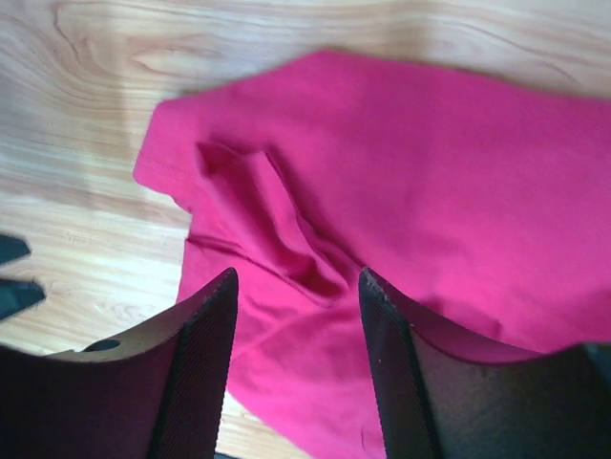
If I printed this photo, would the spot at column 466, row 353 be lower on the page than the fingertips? yes
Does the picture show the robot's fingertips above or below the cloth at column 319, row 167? below
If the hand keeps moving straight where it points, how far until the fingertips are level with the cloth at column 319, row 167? 5.3 centimetres
